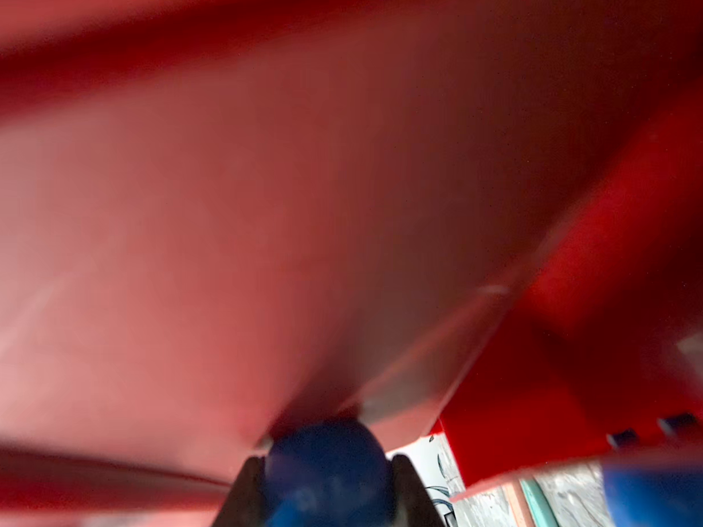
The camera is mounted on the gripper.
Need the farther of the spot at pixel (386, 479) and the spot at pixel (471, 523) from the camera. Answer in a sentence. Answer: It would be the spot at pixel (471, 523).
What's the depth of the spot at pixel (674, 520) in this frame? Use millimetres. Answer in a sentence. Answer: I'd estimate 84 mm.
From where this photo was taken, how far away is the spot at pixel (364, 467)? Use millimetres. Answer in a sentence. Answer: It's roughly 86 mm from the lens.
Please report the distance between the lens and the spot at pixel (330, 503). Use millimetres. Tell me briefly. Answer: Looks like 81 mm.
